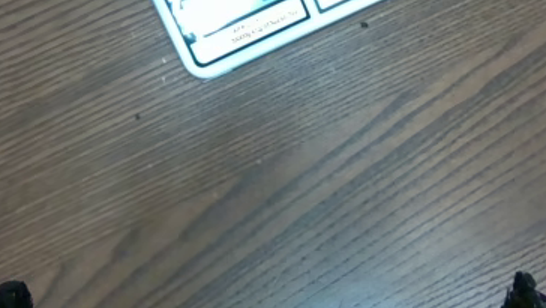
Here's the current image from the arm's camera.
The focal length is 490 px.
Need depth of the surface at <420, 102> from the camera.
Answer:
28.8 cm.
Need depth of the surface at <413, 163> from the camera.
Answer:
29.3 cm.
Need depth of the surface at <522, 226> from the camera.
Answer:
30.0 cm.
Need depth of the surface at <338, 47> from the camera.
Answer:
28.2 cm.
